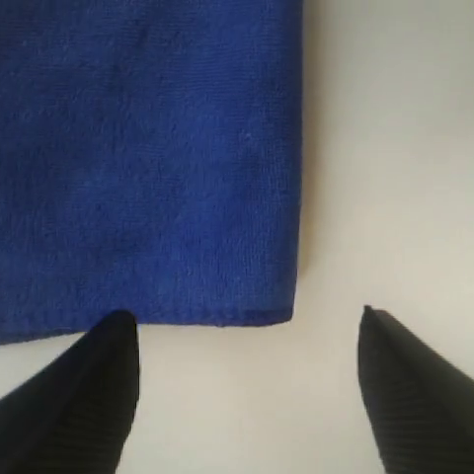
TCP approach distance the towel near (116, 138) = 6.4 cm.
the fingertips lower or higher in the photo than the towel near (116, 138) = Lower.
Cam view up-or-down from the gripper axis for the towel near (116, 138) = Up.
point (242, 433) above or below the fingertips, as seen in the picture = Below.
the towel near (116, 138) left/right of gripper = Left.
